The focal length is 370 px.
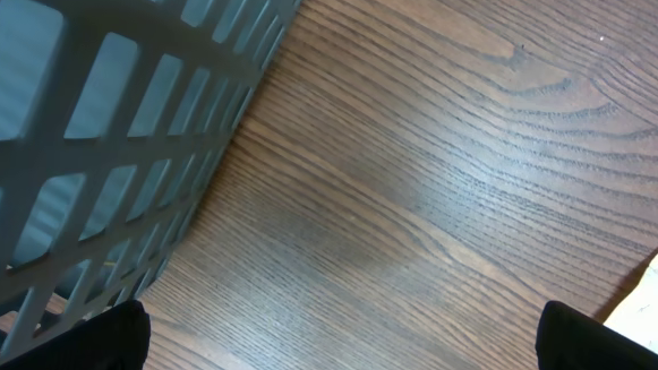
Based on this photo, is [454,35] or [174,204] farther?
[454,35]

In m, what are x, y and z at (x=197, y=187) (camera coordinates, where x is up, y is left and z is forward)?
(-0.001, 0.081, 0.229)

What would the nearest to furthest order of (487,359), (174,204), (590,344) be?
(590,344) → (174,204) → (487,359)

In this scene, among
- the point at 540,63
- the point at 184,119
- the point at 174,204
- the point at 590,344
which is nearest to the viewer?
the point at 590,344

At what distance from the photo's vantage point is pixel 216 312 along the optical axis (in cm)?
27.4

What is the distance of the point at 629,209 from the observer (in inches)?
8.98

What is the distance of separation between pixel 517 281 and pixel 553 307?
0.18 metres

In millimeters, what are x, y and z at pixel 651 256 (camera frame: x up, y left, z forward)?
(-46, -209, 229)

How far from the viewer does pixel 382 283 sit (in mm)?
254

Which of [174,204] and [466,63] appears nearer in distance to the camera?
[174,204]

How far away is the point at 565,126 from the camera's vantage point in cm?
22.8

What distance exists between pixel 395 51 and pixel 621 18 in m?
0.14

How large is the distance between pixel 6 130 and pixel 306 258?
0.23m

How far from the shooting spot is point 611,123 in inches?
8.82

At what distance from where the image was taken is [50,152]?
0.08 metres

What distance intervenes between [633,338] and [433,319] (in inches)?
5.20

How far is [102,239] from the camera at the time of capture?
12.3cm

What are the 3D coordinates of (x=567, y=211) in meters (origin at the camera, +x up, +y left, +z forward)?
(-0.017, -0.155, 0.233)

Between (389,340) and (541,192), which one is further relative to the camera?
(389,340)

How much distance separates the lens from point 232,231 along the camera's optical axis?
10.40 inches

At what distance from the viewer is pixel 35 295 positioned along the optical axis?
105mm

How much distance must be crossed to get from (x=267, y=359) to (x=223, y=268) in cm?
7.6

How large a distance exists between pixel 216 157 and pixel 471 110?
0.17 m
